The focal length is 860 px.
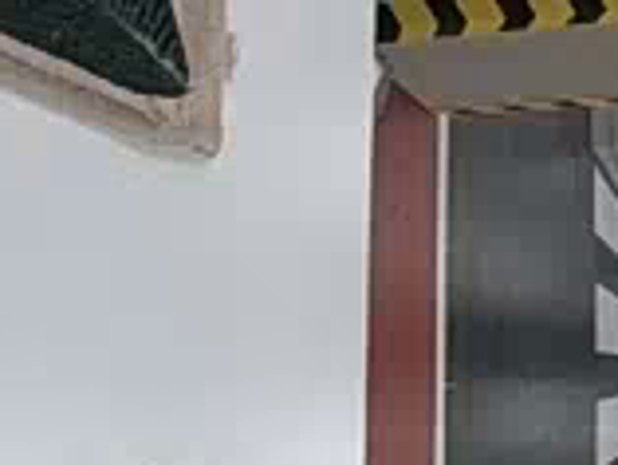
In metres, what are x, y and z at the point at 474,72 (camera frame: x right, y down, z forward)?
(0.513, -0.497, 2.646)

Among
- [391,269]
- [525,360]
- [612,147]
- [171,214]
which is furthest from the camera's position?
[612,147]

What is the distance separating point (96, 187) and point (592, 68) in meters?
2.403

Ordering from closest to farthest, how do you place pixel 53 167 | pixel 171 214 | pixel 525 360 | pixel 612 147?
pixel 53 167 < pixel 171 214 < pixel 525 360 < pixel 612 147

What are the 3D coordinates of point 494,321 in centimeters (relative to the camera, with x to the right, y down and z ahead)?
(85.1, 40.9, 387.8)

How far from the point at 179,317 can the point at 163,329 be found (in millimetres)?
12

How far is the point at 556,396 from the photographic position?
199.06 inches

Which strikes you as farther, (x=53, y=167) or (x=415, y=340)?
(x=415, y=340)

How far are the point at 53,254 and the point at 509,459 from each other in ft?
13.008

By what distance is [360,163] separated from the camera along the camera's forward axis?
23.10 inches

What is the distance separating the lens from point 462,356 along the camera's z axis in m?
3.466

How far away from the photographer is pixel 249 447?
455mm

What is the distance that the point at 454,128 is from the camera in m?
3.514

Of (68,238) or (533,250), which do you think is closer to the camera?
(68,238)

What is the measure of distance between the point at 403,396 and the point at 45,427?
8.693ft

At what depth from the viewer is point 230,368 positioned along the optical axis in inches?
17.42

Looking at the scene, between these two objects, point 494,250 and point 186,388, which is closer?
point 186,388

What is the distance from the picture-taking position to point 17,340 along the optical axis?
12.98 inches

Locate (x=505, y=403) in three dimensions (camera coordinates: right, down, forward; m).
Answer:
(0.939, 0.826, 4.006)

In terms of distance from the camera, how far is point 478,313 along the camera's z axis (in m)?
3.675

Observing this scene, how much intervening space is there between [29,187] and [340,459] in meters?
0.284

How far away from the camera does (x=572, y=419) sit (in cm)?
544.9

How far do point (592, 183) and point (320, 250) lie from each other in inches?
248.97
